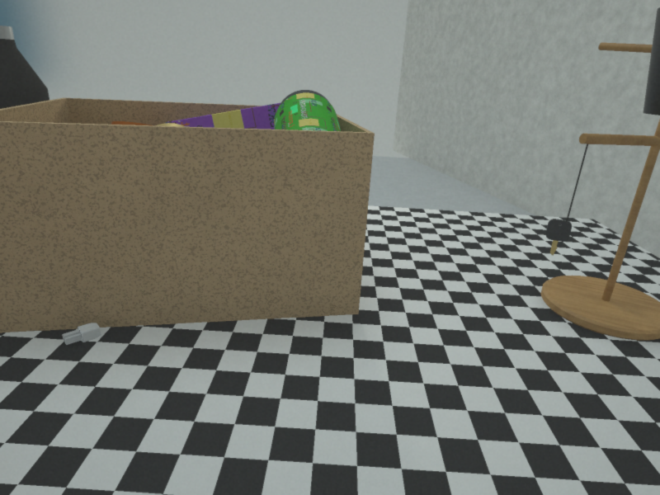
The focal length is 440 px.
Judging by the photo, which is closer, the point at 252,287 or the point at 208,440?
the point at 208,440

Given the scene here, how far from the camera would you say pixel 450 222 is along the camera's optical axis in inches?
35.78

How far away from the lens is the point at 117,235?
0.452m

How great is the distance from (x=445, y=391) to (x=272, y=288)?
218mm

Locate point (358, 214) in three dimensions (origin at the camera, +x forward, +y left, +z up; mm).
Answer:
(493, -32, 38)

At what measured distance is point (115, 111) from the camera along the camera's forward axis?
2.203 ft

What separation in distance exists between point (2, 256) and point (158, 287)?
151 mm

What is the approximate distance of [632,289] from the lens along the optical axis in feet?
2.028

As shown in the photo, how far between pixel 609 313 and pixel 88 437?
0.583m

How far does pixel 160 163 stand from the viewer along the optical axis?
433 millimetres

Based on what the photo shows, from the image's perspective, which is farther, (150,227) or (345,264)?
(345,264)

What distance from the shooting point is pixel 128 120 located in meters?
0.680

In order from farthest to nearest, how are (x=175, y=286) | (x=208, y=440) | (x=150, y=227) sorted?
(x=175, y=286) → (x=150, y=227) → (x=208, y=440)

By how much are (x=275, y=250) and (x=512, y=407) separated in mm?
285

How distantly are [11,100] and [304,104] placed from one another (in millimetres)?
405

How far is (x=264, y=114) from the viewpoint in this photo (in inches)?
25.44

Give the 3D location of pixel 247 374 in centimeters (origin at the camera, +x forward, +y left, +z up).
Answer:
(42.7, 8.0, -12.4)

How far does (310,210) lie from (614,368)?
36.7cm

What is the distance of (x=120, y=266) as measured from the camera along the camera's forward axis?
46.5cm

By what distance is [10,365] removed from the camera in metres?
0.421

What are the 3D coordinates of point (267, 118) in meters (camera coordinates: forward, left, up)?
(0.647, 0.092, 0.191)

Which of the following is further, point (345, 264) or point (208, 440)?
point (345, 264)

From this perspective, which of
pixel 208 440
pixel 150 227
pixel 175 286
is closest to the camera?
pixel 208 440
